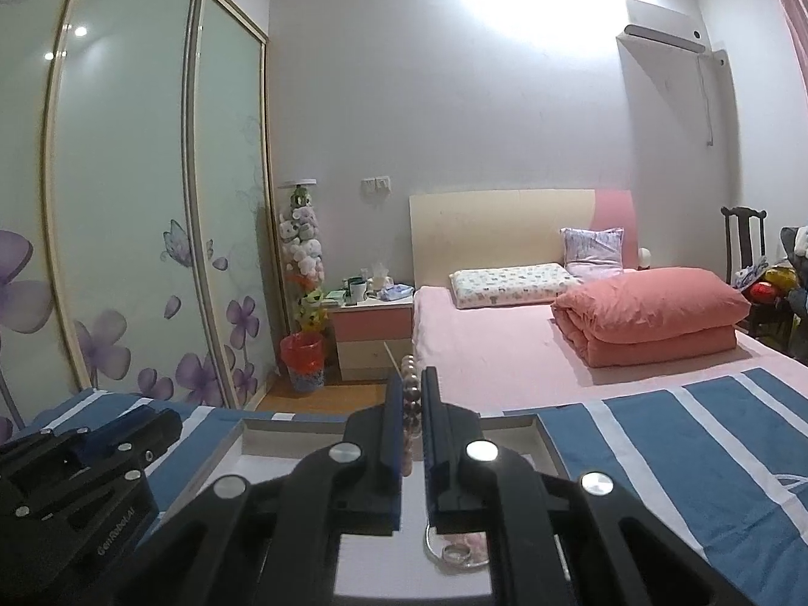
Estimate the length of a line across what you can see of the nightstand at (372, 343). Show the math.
Actual size: about 48.5 cm
Endpoints: (369, 298), (375, 380)
Size in the image = sqrt((375 - 369)^2 + (380 - 298)^2) = 82 px
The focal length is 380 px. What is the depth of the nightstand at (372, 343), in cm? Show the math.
Distance = focal length * actual size / size in the image = 380 * 48.5 / 82 = 224.8 cm
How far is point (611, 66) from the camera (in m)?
2.01
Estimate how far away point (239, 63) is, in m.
1.74
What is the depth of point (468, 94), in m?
2.12
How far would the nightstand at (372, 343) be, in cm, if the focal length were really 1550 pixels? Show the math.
Distance = focal length * actual size / size in the image = 1550 * 48.5 / 82 = 916.8 cm
